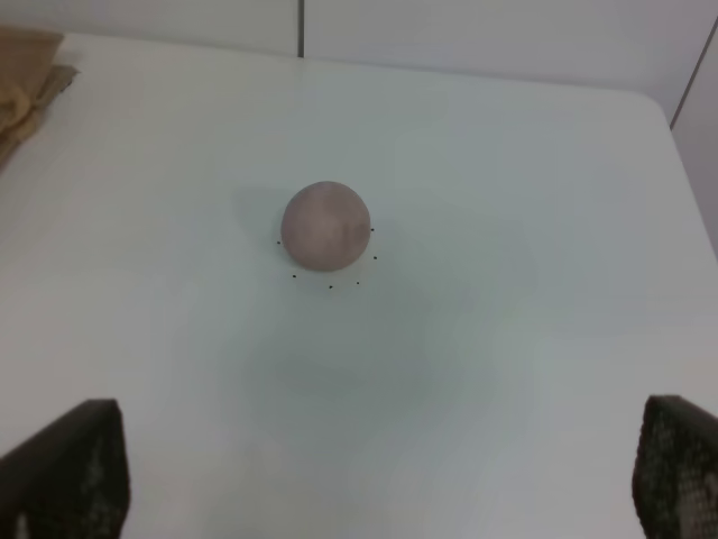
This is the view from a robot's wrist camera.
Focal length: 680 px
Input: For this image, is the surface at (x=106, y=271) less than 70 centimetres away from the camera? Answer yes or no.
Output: yes
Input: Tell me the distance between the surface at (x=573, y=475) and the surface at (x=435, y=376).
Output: roughly 10.0 centimetres
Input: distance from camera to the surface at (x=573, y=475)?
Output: I'd estimate 40.4 centimetres.
